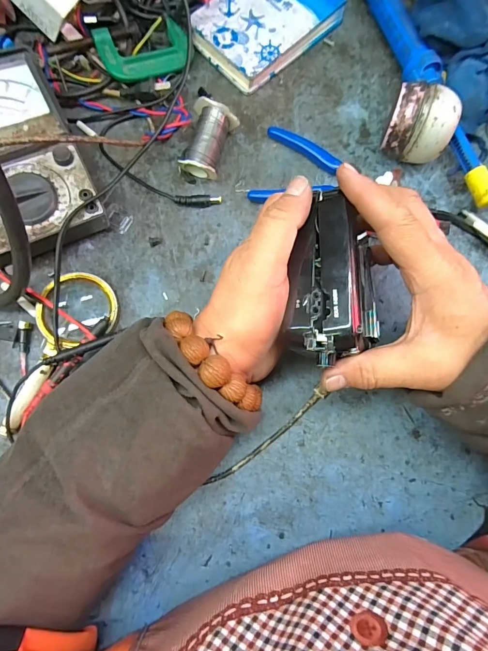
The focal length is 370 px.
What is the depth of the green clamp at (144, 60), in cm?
37.7
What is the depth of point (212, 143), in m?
0.338
